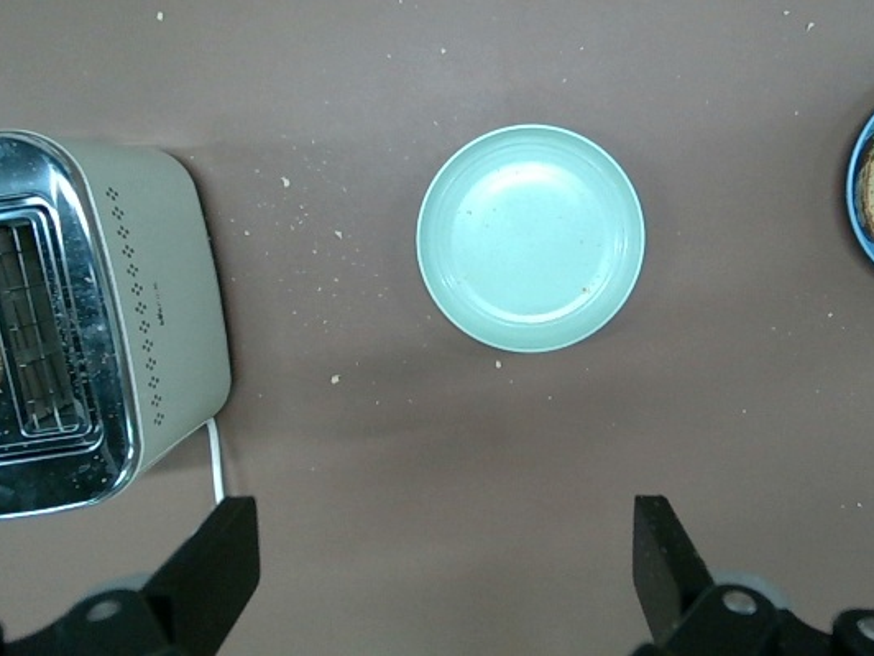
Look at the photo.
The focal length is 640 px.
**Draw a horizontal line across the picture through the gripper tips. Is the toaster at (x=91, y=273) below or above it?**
Above.

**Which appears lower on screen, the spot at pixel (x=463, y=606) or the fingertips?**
The spot at pixel (x=463, y=606).

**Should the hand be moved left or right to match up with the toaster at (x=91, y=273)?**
Left.

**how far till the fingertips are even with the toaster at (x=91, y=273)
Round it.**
About 9in.

